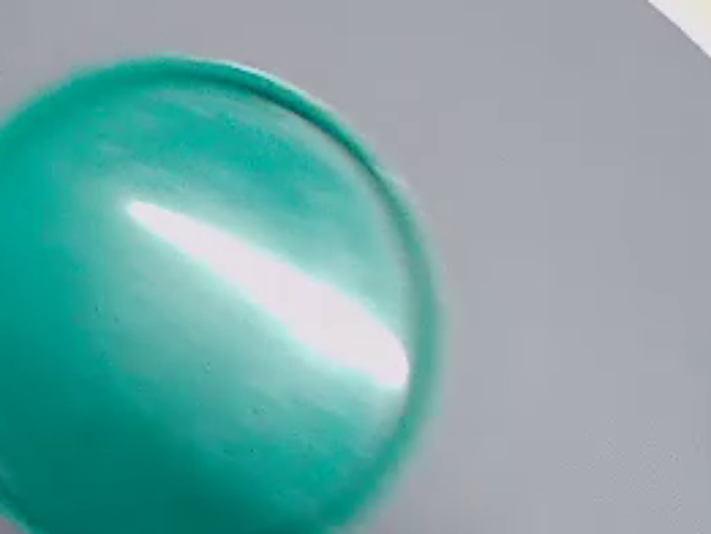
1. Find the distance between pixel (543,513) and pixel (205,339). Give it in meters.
0.07 m.
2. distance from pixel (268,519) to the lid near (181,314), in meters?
0.04 m.
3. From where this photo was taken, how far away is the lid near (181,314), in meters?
0.12 m.
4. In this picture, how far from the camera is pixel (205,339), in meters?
0.12 m.
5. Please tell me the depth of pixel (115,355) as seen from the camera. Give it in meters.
0.12 m.
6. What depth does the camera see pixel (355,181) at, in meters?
0.13 m.
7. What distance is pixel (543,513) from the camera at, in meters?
0.13 m.
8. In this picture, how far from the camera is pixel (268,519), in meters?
0.12 m.
